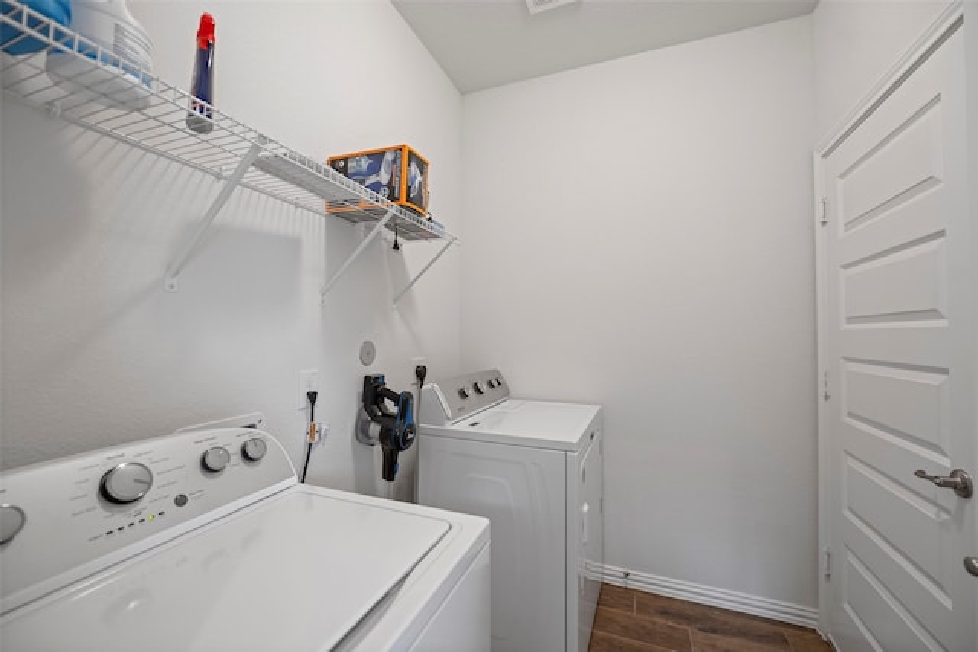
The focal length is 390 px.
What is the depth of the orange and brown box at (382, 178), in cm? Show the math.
Endpoints: (326, 161), (428, 213)
Real size: about 39.5 cm
Size in the image = sqrt((428 - 326)^2 + (213 - 161)^2) = 114 px
Depth = focal length * real size / size in the image = 390 * 39.5 / 114 = 135.1 cm
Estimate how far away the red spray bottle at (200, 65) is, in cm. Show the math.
Endpoints: (204, 12), (199, 134)
Real size: about 26.6 cm
Size in the image = sqrt((204 - 199)^2 + (134 - 12)^2) = 122 px
Depth = focal length * real size / size in the image = 390 * 26.6 / 122 = 85.0 cm
